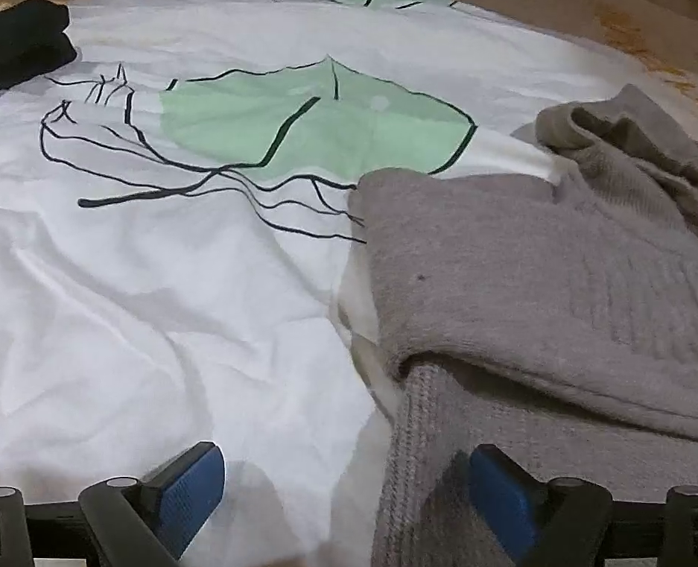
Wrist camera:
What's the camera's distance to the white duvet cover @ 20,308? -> roughly 177 millimetres
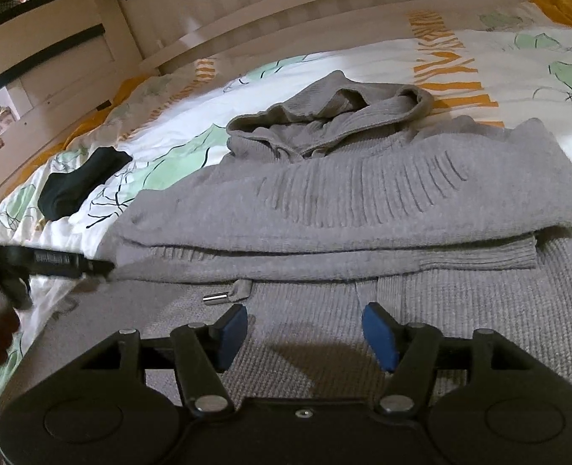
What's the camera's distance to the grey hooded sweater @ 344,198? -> roughly 208 millimetres
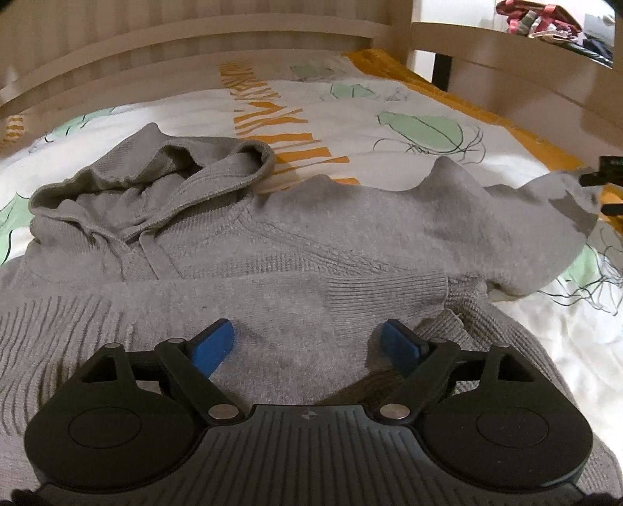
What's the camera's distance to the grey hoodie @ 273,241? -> roughly 177 millimetres
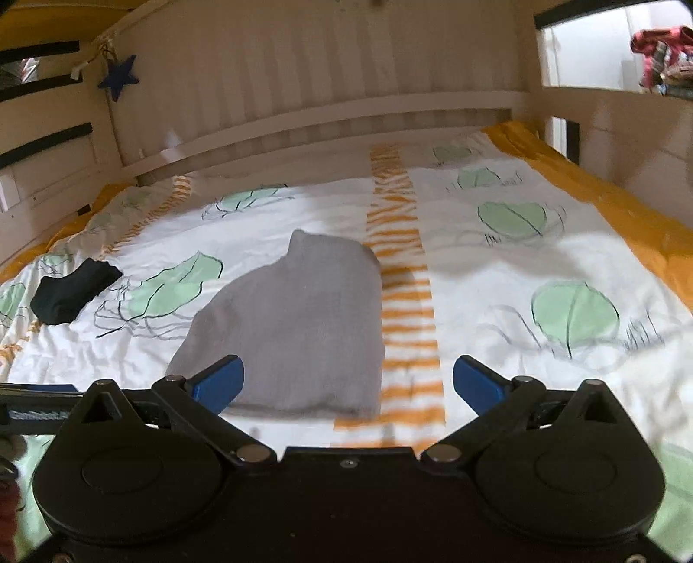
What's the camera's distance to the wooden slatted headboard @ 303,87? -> roughly 1055 millimetres
